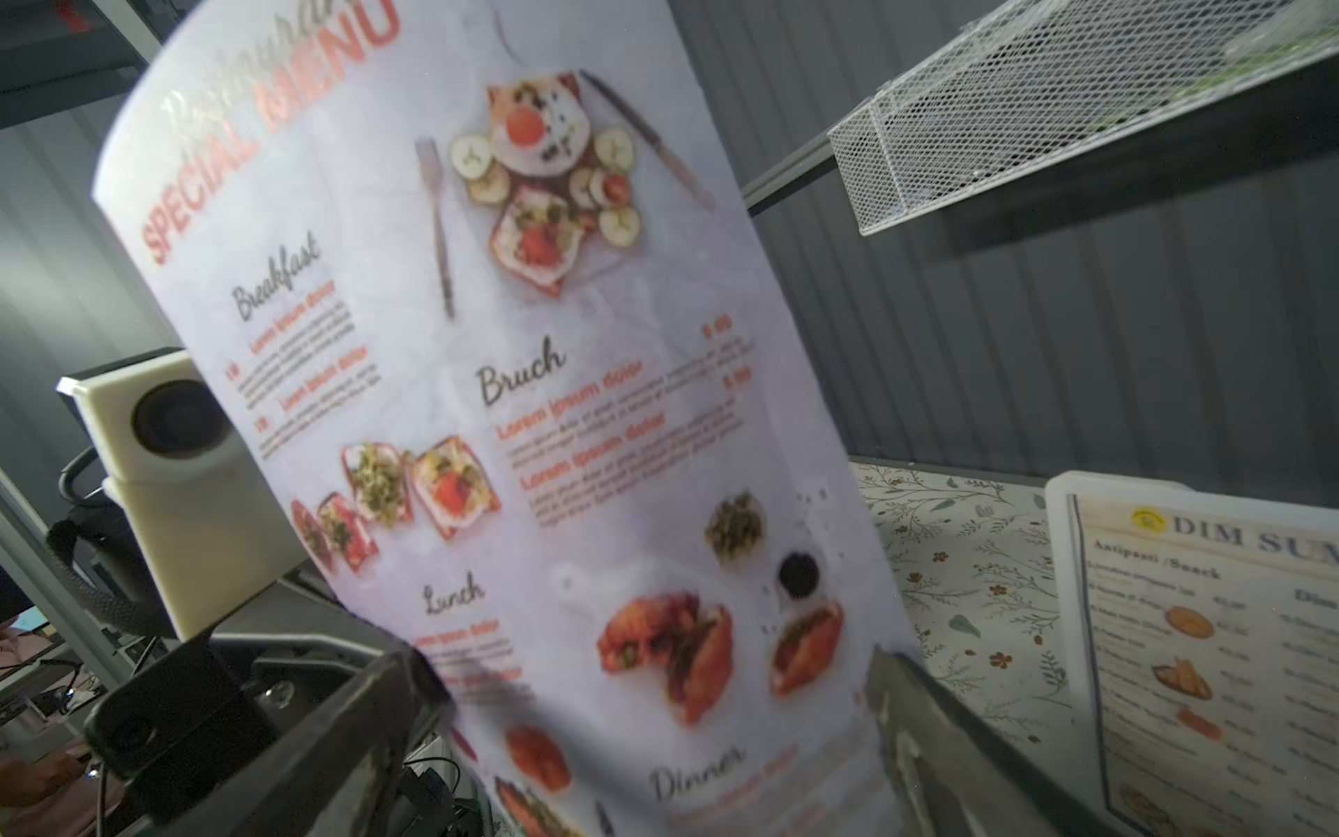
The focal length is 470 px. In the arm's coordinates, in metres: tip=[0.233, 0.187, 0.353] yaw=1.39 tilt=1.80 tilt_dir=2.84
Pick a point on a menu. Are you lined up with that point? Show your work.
Menu: at (420, 204)
Going straight down, the gripper lands at: (652, 678)
Gap right in the image ~ 0.004 m
Gap up in the image ~ -0.004 m
Image right, in the arm's axes = (cos(yaw), sin(yaw)) = (cos(1.39), sin(1.39)) = (0.180, 0.984)
Image up, in the arm's axes = (-sin(yaw), cos(yaw)) = (-0.984, 0.180)
Move = gap right * image right + gap up * image up = 0.004 * (0.180, 0.984) + (-0.004) * (-0.984, 0.180) = (0.005, 0.003) m
Goal = tip + move = (0.233, 0.187) + (0.005, 0.003) = (0.238, 0.190) m
Length of the move = sqrt(0.005**2 + 0.003**2) = 0.006 m
Lined up (within 0.02 m)? 0.006 < 0.02, so yes
